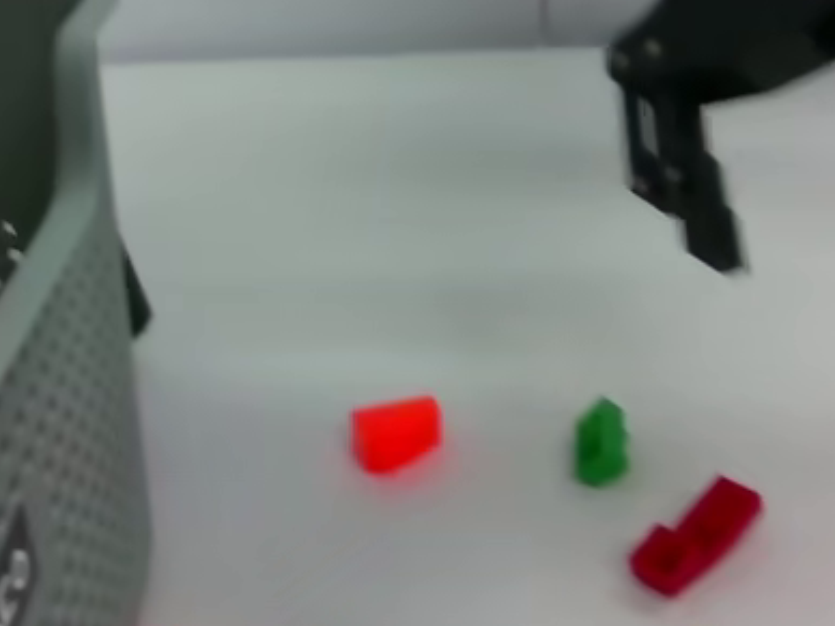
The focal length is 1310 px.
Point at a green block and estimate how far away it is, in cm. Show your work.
Pixel: (601, 433)
Edge pixels: (602, 401), (602, 487)
Span in the image = 487 - 401 = 86 px
Actual span: about 3.0 cm
Distance = focal length * actual span / span in the image = 1310 * 3.0 / 86 = 45.7 cm
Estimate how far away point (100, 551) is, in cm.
32.3
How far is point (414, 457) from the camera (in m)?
0.457
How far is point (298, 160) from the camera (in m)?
0.699
